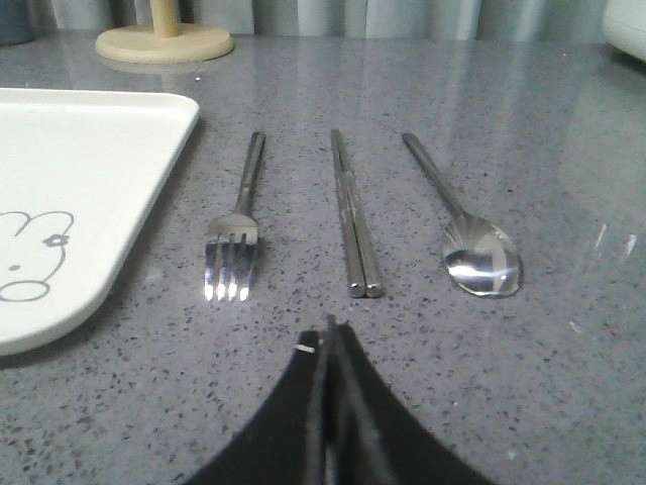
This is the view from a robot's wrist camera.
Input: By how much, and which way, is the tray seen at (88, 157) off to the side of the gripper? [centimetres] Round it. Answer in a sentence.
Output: The side offset from the fingertips to the tray seen at (88, 157) works out to 15 cm left.
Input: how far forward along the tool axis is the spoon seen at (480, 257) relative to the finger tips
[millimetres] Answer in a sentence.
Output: The approach-axis offset between the TCP and the spoon seen at (480, 257) is 128 mm.
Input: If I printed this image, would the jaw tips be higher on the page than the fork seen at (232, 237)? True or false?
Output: False.
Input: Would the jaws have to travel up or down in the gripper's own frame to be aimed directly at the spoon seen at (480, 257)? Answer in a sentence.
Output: In the gripper's frame, the vertical direction toward the spoon seen at (480, 257) is down.
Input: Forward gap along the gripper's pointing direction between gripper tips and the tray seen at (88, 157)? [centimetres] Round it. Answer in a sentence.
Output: Depth-wise, along the approach, the tray seen at (88, 157) lies in front of the fingers by 22 cm.
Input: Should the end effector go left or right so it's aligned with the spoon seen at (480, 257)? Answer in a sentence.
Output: Horizontally, the spoon seen at (480, 257) is offset from the gripper to the right.
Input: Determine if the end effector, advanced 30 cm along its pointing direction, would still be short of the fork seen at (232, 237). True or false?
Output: False
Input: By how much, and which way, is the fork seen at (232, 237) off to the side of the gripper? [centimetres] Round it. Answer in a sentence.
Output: The horizontal offset in the image from the tool tip to the fork seen at (232, 237) is 4 cm left.
